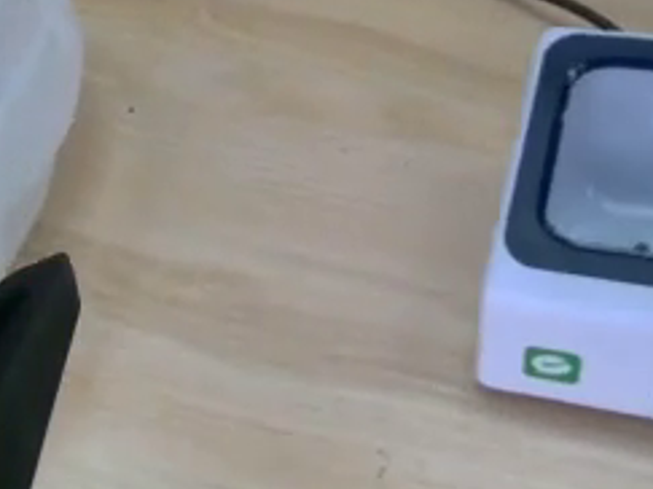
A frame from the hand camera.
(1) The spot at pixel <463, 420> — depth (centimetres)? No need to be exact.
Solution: 30cm
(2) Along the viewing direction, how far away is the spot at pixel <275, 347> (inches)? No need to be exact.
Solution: 13in
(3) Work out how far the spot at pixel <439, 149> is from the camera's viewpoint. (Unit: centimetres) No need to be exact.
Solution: 38cm
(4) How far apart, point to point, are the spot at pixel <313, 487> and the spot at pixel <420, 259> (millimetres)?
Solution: 101mm
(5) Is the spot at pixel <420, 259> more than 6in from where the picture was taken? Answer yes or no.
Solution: yes
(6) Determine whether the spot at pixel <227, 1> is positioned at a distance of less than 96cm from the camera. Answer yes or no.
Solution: yes
